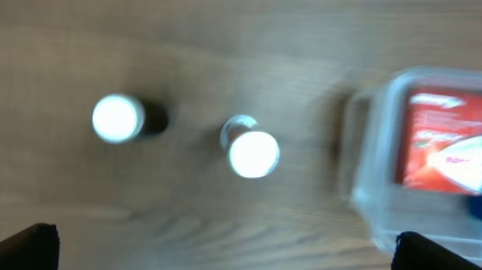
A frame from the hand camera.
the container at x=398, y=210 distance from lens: 34.1 cm
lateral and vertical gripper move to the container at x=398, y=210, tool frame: Right by 16.9 cm / down by 15.7 cm
